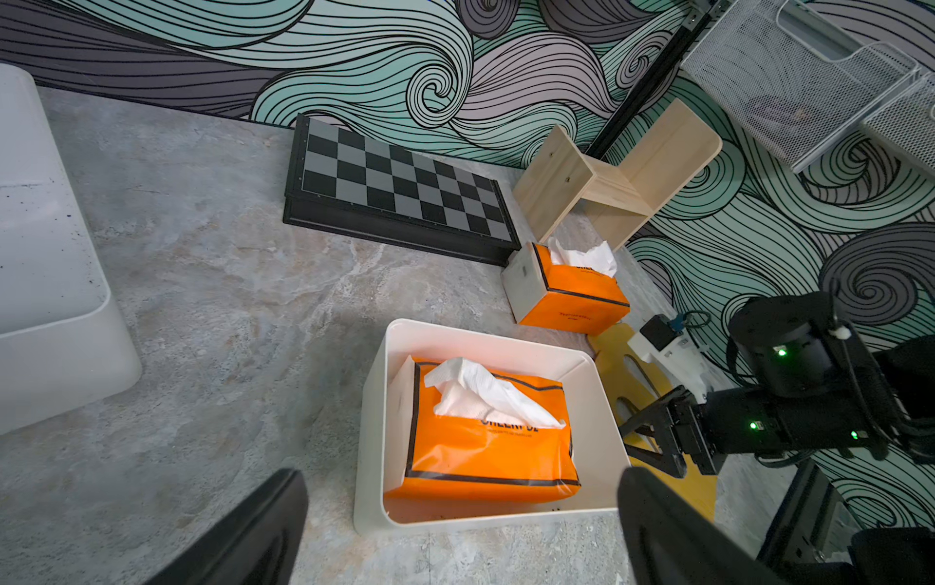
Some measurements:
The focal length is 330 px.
Coming at the white tissue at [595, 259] from the side nearest the gripper: is that from the right or left in the image? Answer in JSON. Answer: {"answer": "left"}
From the camera's view, is it false that the white tissue is to the right of the gripper? Answer in JSON. Answer: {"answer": "no"}
